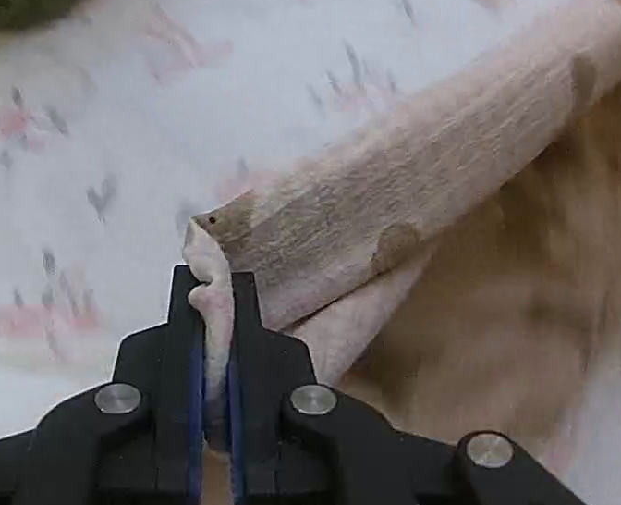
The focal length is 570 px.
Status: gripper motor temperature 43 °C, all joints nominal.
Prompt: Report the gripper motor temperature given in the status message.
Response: The gripper motor temperature is 43 °C.

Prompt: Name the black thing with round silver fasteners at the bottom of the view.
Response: a robot gripper

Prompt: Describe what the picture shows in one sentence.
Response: A black gripper pinches the edge of a folded beige and tan cloth lying on white fabric with a faint pink and grey print.

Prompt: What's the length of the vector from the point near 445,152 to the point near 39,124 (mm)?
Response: 233 mm

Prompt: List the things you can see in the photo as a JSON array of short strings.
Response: ["black gripper", "folded beige and tan cloth", "white fabric with a pink and grey print"]

